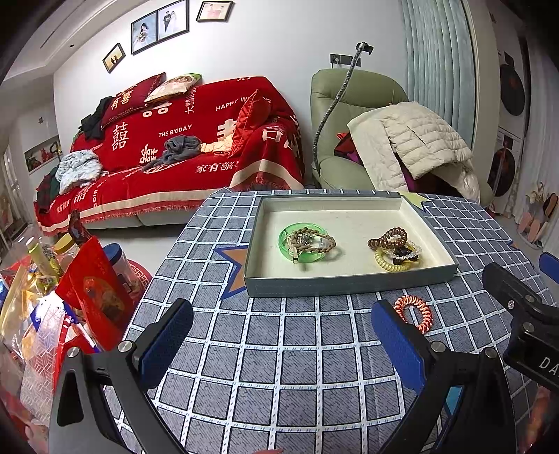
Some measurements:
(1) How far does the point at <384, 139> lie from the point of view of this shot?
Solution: ~65.7 cm
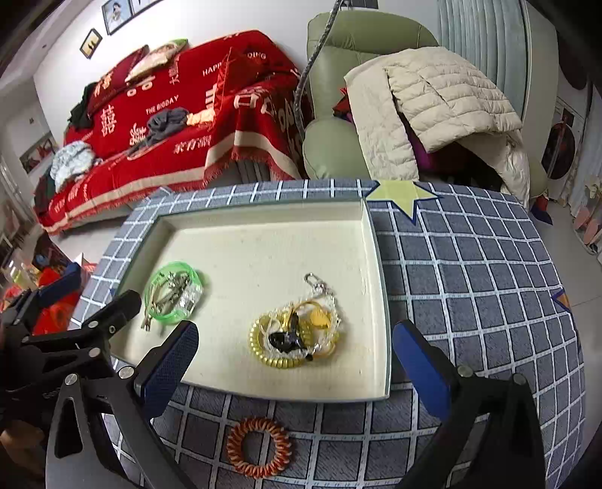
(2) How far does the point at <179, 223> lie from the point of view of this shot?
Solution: ~30.7 cm
